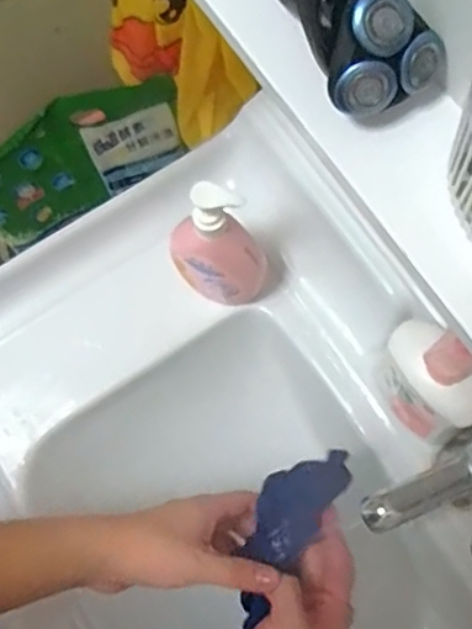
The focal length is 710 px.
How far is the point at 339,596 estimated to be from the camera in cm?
52.1

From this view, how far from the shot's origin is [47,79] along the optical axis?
2.967ft

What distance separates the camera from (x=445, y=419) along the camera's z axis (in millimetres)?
567

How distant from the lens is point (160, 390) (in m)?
0.722

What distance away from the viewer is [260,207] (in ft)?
2.372

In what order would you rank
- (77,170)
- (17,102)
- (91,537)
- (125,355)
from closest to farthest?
(91,537) < (125,355) < (77,170) < (17,102)

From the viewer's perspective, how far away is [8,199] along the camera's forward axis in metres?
0.799

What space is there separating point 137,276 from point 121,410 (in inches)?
5.21

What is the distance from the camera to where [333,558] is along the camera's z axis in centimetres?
53.5

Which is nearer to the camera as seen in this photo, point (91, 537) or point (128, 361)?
point (91, 537)

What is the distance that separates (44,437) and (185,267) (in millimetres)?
209

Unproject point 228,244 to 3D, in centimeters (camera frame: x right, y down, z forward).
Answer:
(-0.6, -5.9, 59.9)

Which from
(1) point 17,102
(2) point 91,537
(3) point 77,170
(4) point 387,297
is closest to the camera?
(2) point 91,537

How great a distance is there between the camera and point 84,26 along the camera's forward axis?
0.862 metres

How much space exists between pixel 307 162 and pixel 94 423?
0.328m

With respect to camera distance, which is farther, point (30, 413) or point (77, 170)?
point (77, 170)

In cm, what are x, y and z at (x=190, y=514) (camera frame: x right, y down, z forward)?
(-3.3, 14.9, 54.4)

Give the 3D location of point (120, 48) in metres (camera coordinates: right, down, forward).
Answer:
(-0.124, -0.286, 0.759)

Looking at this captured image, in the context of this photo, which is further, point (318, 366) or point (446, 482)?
point (318, 366)

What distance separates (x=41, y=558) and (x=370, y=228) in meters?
0.388

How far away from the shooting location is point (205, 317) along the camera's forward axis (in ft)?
2.408

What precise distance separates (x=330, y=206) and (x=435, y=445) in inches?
9.69

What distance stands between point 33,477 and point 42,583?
22.1 centimetres
